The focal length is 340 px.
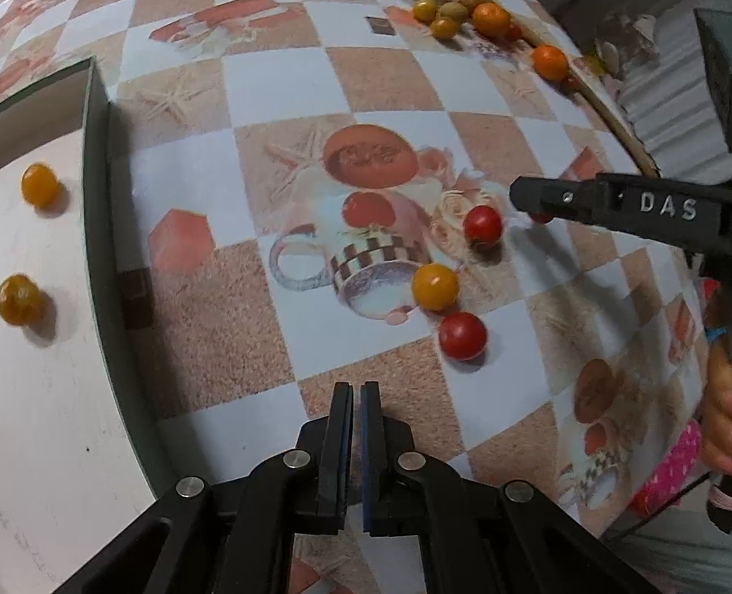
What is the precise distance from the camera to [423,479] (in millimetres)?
74

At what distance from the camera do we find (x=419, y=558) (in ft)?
0.437

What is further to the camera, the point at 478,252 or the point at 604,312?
the point at 604,312

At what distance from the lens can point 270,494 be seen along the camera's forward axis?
64mm

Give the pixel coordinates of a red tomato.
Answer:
[462, 335]

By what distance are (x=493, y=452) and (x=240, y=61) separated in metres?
0.264

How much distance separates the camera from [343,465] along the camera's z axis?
0.083m

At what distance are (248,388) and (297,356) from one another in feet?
0.081

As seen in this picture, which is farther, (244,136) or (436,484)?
(244,136)

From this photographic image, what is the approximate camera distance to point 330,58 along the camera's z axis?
179 millimetres

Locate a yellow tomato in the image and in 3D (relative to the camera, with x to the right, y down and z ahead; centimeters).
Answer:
(435, 286), at (3.0, -0.5, 14.8)

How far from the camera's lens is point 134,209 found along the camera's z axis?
0.128 m

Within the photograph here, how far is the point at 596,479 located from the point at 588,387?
7.0 cm

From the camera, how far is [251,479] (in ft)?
0.225

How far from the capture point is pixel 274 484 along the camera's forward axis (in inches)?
2.67

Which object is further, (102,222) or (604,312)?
(604,312)

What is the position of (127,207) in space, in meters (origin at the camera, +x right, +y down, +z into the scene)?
(-0.111, -0.042, 0.127)

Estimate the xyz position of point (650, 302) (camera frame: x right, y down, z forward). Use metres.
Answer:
(0.260, 0.004, 0.234)

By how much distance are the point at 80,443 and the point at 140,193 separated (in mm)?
117
